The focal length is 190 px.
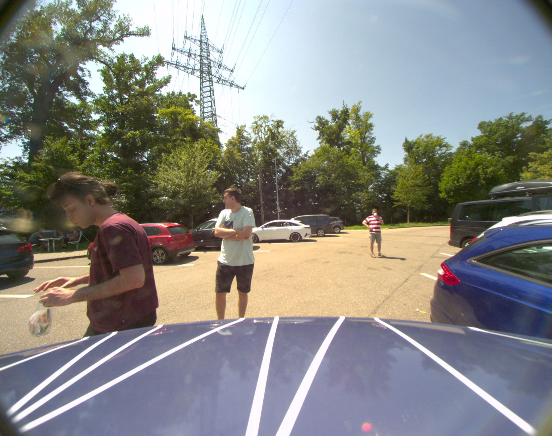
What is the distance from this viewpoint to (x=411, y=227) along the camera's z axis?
22150mm

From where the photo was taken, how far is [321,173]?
3069 cm

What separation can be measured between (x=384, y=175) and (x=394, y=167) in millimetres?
11268

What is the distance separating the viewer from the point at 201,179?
62.6 feet

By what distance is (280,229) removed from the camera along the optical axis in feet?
39.5

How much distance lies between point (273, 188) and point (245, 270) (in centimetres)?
2723

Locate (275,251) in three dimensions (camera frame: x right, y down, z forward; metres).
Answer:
(-0.09, 1.56, 9.75)

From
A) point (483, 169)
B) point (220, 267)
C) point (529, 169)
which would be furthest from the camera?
point (483, 169)

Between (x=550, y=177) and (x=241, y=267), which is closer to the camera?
(x=241, y=267)

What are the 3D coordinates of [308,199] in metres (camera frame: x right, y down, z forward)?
(4.29, -2.82, 26.28)

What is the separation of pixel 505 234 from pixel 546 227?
0.50 metres

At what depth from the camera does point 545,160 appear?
14.1 metres

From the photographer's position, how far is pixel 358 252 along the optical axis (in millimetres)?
8909

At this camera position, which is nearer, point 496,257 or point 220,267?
point 496,257

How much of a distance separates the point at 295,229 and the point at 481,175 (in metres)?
26.4

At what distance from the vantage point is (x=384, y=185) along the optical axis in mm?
36224

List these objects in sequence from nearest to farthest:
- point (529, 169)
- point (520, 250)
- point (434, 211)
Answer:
point (520, 250), point (529, 169), point (434, 211)

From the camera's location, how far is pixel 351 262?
6954 mm

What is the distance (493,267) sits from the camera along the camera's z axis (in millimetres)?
1495

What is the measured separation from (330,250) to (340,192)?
79.4 feet

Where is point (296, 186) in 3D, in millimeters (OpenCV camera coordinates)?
(2736, -4603, 26808)

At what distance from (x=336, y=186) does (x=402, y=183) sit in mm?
8642

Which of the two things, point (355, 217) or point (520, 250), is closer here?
point (520, 250)
